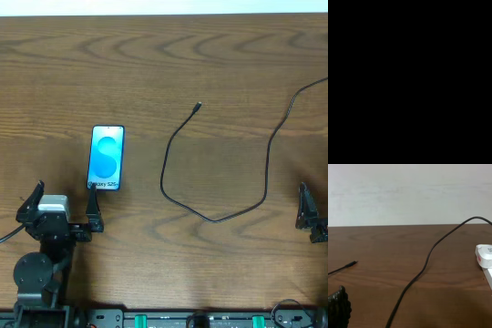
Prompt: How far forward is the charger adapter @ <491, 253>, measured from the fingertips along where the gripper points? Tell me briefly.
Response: That'd be 21.2 cm.

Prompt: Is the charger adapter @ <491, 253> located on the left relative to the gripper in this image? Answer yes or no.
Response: No.

